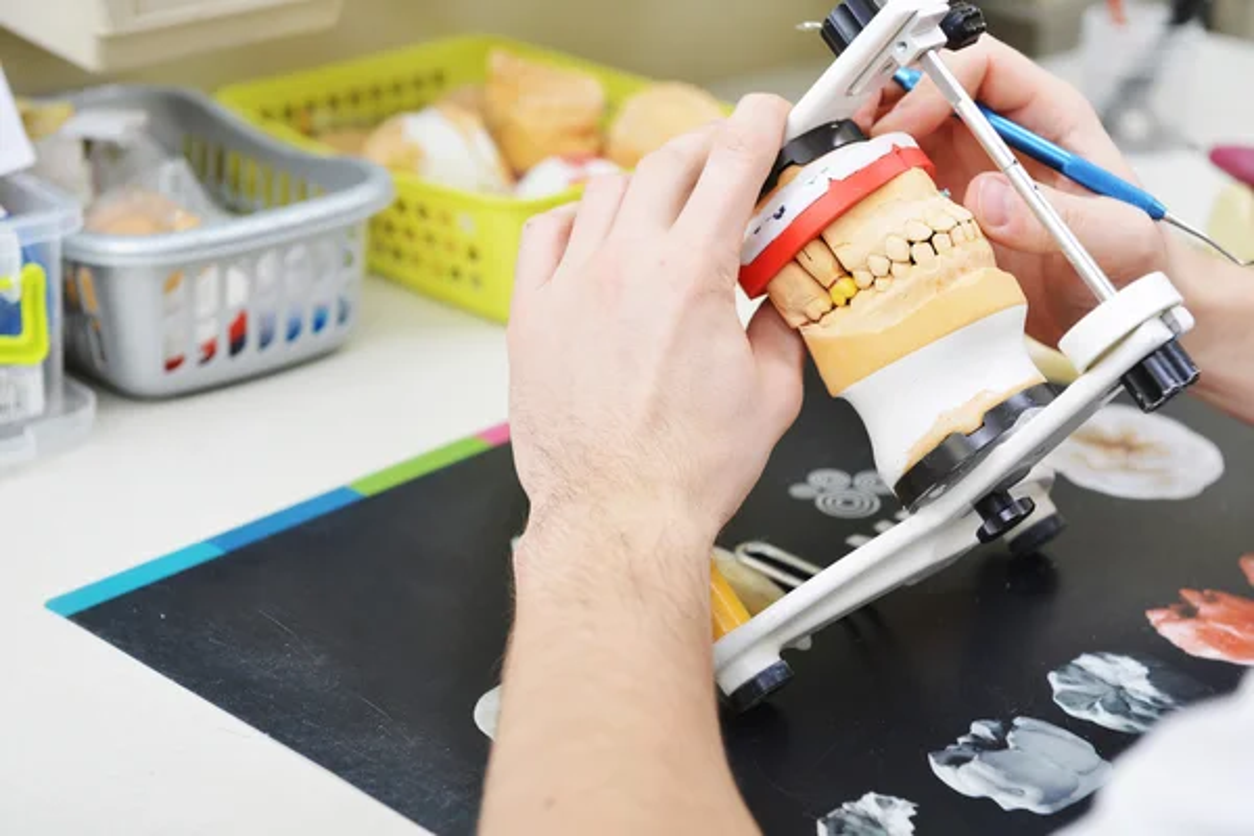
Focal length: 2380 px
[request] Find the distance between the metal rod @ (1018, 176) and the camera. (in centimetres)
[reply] 66.0
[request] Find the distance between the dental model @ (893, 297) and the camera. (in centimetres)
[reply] 66.0
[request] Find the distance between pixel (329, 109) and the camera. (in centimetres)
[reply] 103.2
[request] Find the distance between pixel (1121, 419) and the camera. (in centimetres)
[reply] 86.8
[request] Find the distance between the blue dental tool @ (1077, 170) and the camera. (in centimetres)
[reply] 71.4
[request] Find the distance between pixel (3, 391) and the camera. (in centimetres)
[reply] 79.0
